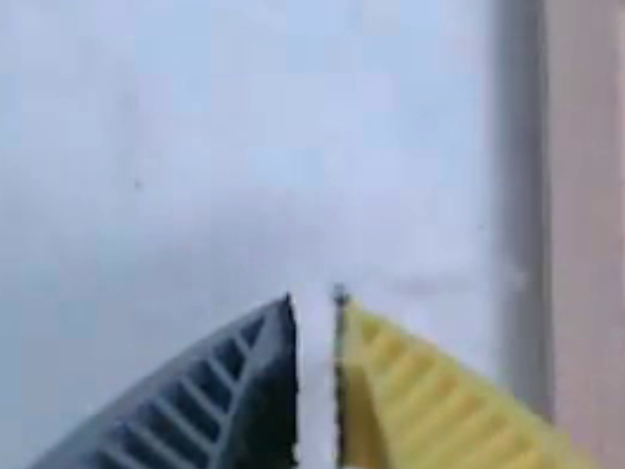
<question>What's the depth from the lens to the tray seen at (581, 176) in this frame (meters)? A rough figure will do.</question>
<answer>0.13 m</answer>
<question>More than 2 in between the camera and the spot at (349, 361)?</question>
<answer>Yes</answer>
